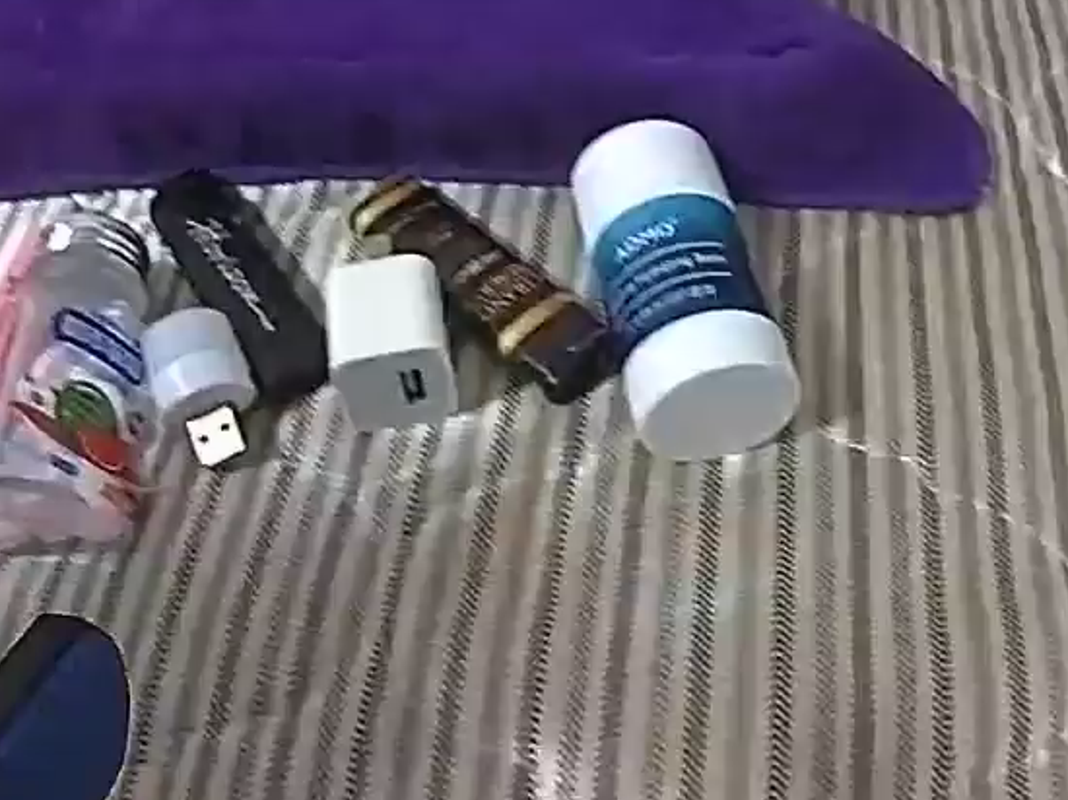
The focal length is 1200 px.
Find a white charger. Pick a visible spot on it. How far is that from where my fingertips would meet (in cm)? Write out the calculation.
Where the fingertips would meet: pixel (648, 610), depth: about 12.9 cm
White charger: pixel (381, 307), depth: about 25.9 cm
Forward = object depth - fingertip depth = 25.9 - 12.9 = 13.0 cm
Right of the fingertips: about -5.8 cm
Down from the fingertips: about -3.1 cm
Distance = sqrt(forward^2 + right^2 + down^2) = sqrt(13.0^2 + (-5.8)^2 + (-3.1)^2) = 14.6 cm
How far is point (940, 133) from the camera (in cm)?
30.6
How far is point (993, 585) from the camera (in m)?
0.239
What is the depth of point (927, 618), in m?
0.235
